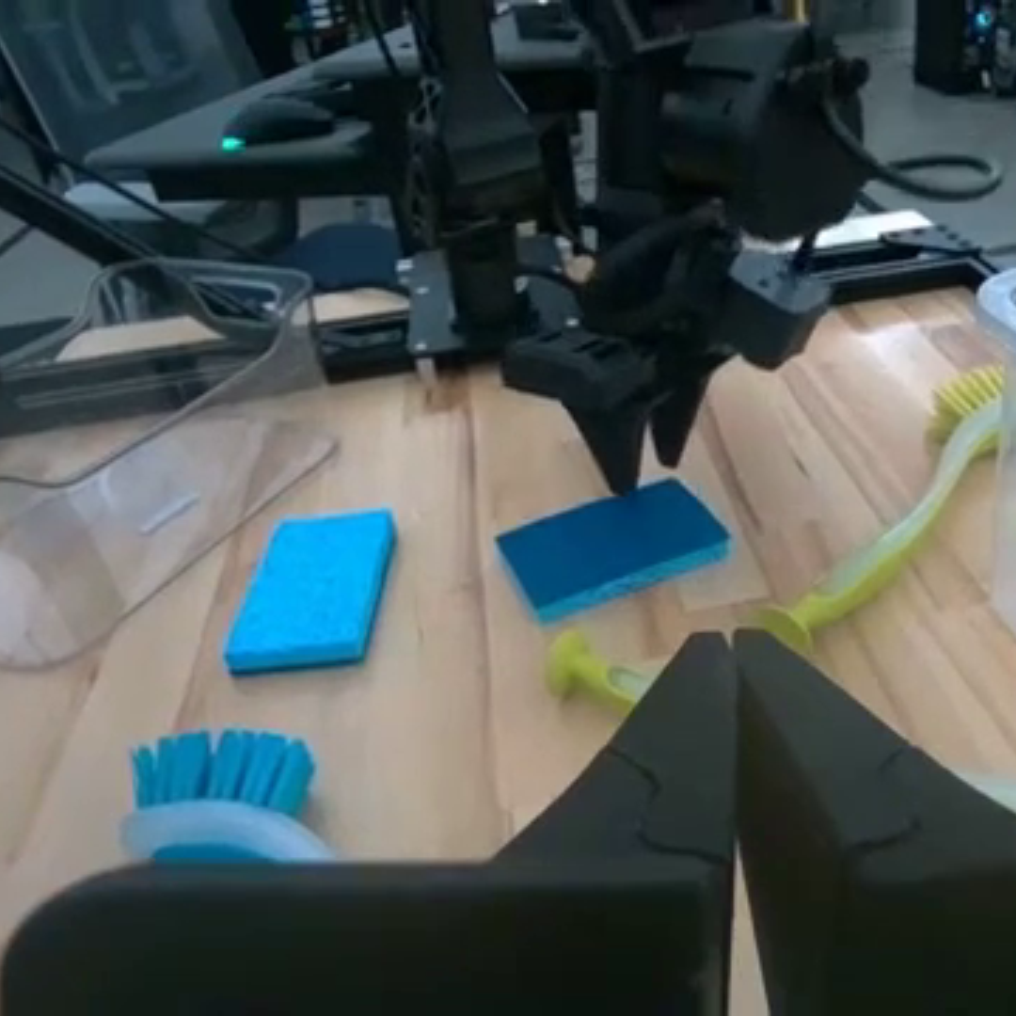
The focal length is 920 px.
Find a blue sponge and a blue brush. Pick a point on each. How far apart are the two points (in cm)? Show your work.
Blue sponge: pixel (303, 622), depth: about 42.4 cm
Blue brush: pixel (215, 791), depth: about 33.1 cm
Difference in the image plane: about 5.1 cm
Depth difference = 42.4 - 33.1 = 9.3 cm
Total distance = sqrt(difference in the image plane^2 + depth difference^2) = sqrt(5.1^2 + 9.3^2) = 10.6 cm
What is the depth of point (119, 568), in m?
0.453
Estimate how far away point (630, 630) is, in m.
0.424
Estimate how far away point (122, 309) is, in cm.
63.4
